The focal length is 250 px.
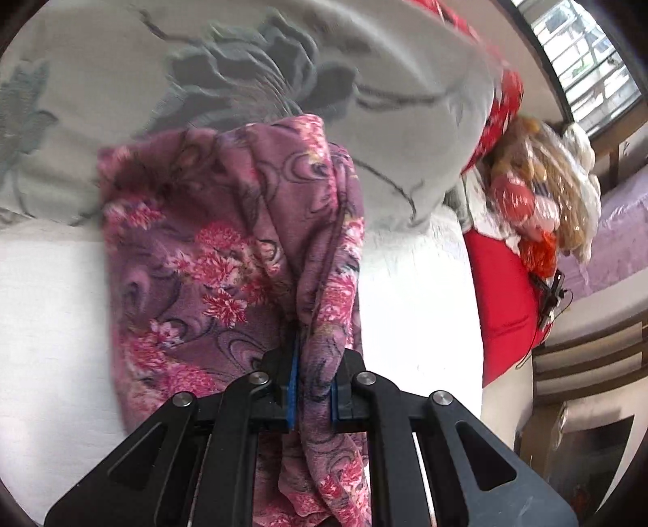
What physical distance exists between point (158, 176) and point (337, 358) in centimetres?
15.2

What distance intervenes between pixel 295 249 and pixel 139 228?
0.11m

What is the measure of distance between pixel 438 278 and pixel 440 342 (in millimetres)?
93

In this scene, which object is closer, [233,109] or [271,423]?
[271,423]

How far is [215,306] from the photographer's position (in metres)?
0.13

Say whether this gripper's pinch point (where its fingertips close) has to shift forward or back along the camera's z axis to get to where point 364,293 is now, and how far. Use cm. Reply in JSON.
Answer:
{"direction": "forward", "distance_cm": 13.8}

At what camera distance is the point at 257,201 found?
115mm

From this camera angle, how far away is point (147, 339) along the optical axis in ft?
0.40

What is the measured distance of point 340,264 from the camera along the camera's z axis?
97 mm

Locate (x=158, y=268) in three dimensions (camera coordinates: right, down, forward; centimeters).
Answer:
(-10.0, 0.3, 13.3)

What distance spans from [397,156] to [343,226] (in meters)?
0.15

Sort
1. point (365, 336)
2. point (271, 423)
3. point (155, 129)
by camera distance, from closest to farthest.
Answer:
point (271, 423), point (155, 129), point (365, 336)

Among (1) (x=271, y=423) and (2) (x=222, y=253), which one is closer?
(1) (x=271, y=423)

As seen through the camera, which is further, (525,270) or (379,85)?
(525,270)

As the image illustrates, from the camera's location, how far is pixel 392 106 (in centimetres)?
17.0

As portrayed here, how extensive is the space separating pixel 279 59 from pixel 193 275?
15.4cm

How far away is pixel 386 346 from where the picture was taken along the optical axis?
26.1 cm

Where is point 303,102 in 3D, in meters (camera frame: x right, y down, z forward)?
(-0.011, -0.120, 0.157)

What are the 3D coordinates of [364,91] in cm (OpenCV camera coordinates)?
(3.6, -13.4, 15.7)

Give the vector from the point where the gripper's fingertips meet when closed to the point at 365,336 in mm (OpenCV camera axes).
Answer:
(51, 42, 123)

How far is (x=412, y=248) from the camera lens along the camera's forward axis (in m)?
0.32

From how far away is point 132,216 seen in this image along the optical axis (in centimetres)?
13.3

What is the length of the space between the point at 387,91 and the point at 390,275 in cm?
20.4

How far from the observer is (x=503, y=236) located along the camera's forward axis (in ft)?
1.80

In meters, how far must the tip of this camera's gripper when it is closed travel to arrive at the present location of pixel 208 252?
0.07

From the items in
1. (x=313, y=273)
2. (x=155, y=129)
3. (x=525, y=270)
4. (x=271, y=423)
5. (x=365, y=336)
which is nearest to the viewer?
(x=271, y=423)

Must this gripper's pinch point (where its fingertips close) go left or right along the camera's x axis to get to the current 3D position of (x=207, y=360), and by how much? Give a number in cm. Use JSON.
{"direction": "left", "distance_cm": 6.2}
